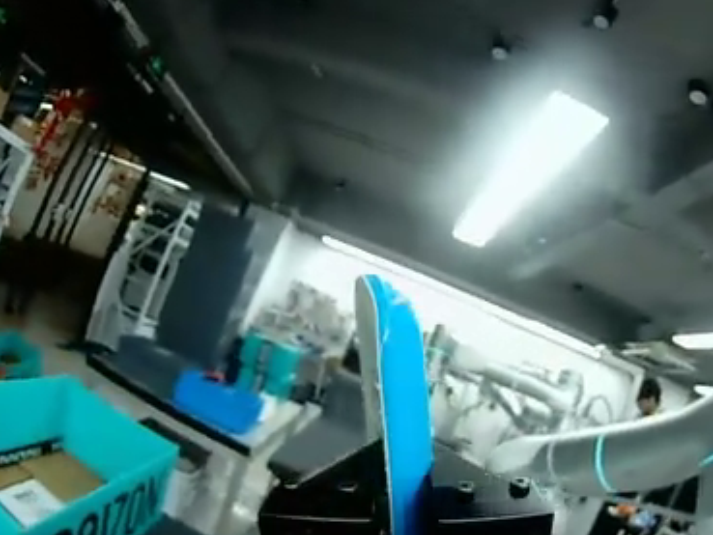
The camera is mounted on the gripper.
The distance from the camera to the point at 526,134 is one hundred eighty-nine centimetres.
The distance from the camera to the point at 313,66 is two hundred eighty-three centimetres.
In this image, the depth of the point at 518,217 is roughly three hundred forty-six centimetres.
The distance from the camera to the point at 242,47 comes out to two hundred eighty-seven centimetres.
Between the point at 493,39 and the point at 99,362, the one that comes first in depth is the point at 99,362.
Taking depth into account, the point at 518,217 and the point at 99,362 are three hundred thirty-five centimetres apart.
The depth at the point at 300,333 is four hundred forty-two centimetres.
